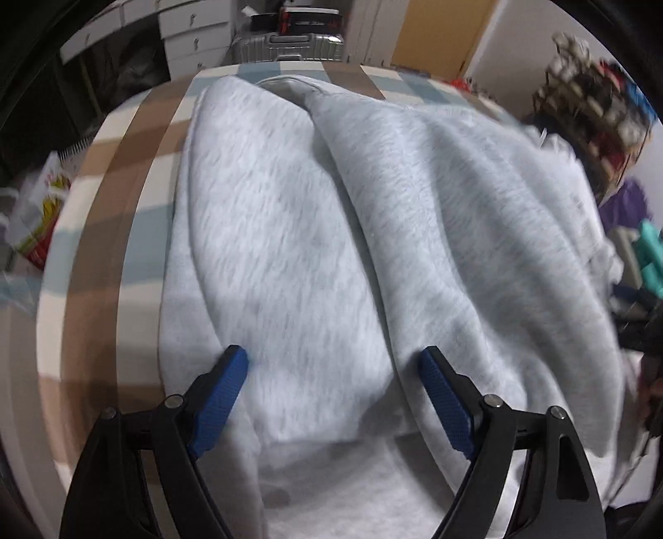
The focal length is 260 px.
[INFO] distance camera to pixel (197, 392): 7.5 cm
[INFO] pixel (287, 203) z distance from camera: 13.5 cm
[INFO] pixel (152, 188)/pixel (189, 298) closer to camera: pixel (189, 298)
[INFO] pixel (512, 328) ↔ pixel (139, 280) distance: 22.8 cm
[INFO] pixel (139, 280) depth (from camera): 12.7 cm
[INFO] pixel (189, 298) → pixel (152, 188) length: 11.1 cm
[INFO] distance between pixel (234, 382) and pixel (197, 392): 2.0 cm
